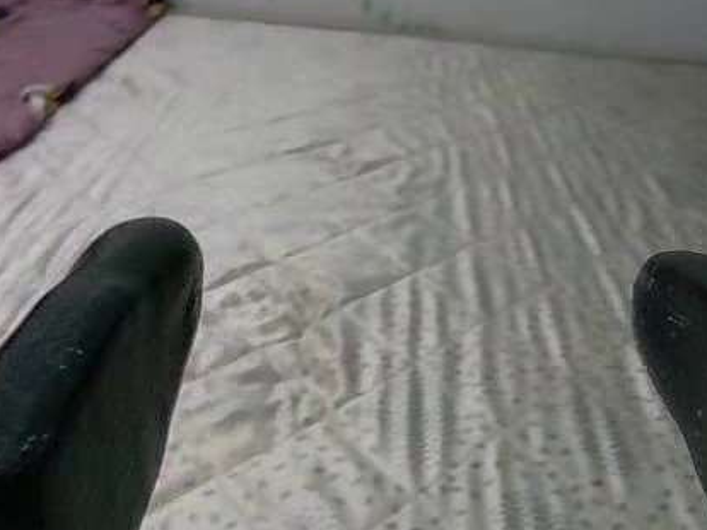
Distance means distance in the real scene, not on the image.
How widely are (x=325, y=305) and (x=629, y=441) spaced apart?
0.288 m

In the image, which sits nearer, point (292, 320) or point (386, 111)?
point (292, 320)

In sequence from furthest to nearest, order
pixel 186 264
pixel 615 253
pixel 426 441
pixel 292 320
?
pixel 615 253, pixel 292 320, pixel 426 441, pixel 186 264

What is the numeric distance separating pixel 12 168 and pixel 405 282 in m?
0.494

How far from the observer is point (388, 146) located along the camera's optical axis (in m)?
0.943

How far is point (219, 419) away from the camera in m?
0.541

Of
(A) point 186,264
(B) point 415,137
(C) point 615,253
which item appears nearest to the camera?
(A) point 186,264

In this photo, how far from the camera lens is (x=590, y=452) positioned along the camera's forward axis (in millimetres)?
538

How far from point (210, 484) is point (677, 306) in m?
0.454

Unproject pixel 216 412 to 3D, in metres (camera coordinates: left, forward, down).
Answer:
(0.106, 0.547, 0.114)

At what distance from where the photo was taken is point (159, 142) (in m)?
0.907

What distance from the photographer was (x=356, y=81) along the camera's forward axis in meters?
1.130

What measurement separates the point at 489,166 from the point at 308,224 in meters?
0.289

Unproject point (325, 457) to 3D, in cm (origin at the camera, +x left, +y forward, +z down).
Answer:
(2.0, 51.8, 14.1)

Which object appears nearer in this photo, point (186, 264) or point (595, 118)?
point (186, 264)

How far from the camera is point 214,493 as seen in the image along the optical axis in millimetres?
489

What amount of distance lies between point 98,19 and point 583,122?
83.3cm

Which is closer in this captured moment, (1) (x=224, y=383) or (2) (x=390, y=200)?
(1) (x=224, y=383)

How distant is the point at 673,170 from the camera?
3.129 feet

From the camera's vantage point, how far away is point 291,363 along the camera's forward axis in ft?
1.954

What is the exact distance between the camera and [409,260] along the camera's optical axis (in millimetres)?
728

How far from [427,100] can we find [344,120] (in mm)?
166

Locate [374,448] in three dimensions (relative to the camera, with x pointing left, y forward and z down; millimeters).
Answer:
(-16, 528, 138)
